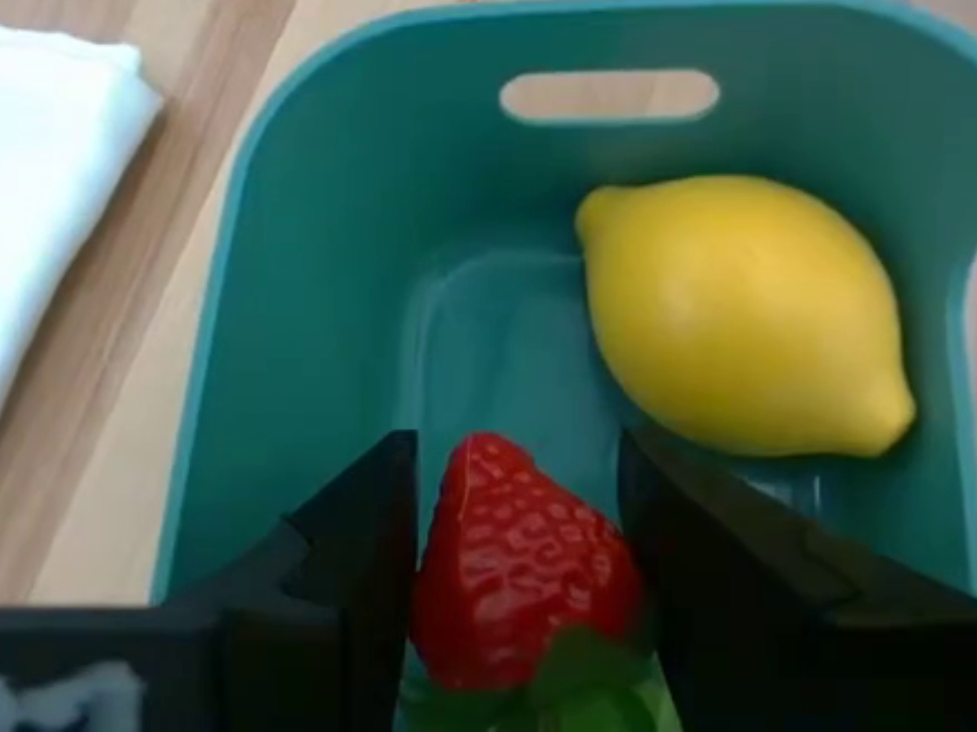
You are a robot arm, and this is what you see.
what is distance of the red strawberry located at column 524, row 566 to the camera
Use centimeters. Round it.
9 cm from the camera.

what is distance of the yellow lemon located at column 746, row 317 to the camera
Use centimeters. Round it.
10 cm from the camera.

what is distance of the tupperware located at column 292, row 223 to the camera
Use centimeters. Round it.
11 cm from the camera.

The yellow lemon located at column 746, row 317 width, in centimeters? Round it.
I'd estimate 4 cm.

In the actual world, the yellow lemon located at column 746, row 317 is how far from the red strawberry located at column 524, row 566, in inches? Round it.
Around 2 in, point to point.

